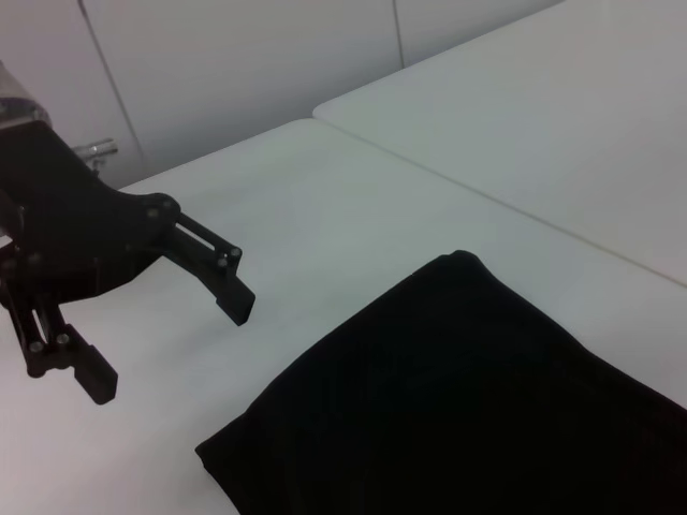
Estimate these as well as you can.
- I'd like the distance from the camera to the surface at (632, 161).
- 58.4 centimetres
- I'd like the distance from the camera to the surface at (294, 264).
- 55.3 centimetres
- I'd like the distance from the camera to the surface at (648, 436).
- 34.7 centimetres
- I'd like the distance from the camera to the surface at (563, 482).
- 33.3 centimetres
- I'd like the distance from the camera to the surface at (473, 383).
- 39.7 centimetres
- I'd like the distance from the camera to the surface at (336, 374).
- 42.4 centimetres
